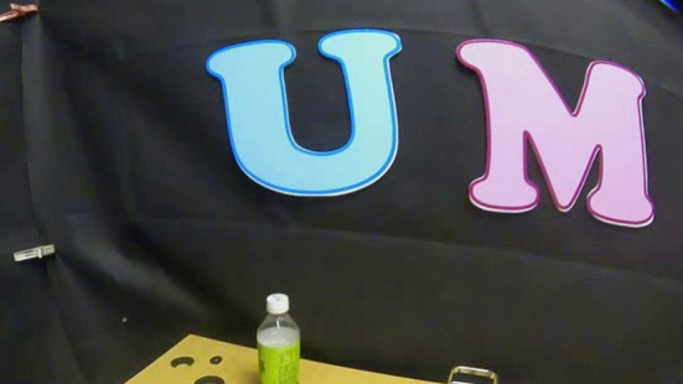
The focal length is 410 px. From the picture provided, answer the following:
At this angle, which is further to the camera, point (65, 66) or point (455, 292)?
point (65, 66)

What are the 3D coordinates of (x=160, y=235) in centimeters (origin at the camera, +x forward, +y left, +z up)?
(74.8, 35.8, -9.4)

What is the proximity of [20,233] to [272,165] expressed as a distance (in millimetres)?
553

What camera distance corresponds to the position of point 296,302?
70.9cm

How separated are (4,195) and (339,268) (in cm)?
69.1

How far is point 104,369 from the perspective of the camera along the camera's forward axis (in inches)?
29.81

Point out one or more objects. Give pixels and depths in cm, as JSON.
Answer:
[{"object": "bottle", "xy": [279, 354], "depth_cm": 50.3}]

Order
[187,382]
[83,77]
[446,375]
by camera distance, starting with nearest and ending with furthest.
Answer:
[187,382]
[446,375]
[83,77]

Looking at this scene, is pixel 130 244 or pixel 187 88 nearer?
pixel 187 88

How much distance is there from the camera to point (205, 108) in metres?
0.689

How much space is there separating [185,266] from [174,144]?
28.2 centimetres

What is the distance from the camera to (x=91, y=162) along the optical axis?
29.64 inches

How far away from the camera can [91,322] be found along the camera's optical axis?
747mm

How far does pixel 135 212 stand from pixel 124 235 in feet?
0.234

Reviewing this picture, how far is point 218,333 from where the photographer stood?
754 mm

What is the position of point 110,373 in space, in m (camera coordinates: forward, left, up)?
(0.763, 0.539, -0.494)

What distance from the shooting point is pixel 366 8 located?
0.612 meters

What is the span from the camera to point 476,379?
20.54 inches
